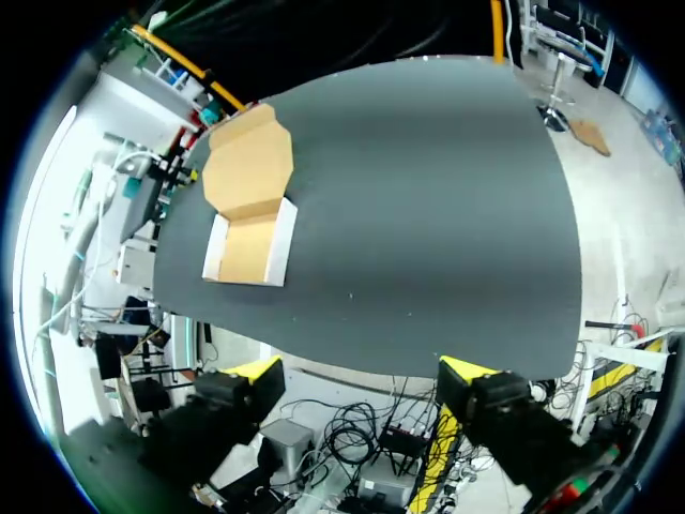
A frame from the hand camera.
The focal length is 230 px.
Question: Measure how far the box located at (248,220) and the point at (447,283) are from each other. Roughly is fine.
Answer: 15 inches.

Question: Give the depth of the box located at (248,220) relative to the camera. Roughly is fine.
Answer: 16 inches.

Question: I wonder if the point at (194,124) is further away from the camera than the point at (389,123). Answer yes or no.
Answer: Yes.

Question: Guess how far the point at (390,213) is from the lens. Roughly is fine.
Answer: 13 inches.

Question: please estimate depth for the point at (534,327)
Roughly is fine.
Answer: 9 inches.

